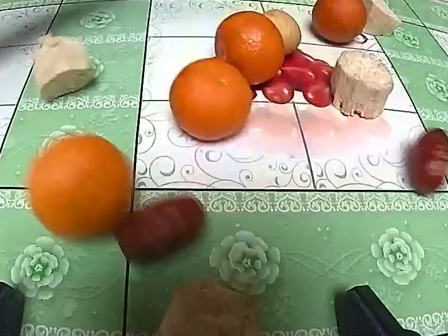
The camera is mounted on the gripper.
If this photo were flipped left to right, would the wrinkled red date at pixel (x=151, y=232) appear to the left or right of the orange at pixel (x=78, y=182)? left
If the orange at pixel (x=78, y=182) and the wrinkled red date at pixel (x=151, y=232) exchange spots in this image, where does the orange at pixel (x=78, y=182) sit relative to the wrinkled red date at pixel (x=151, y=232), left or right? right
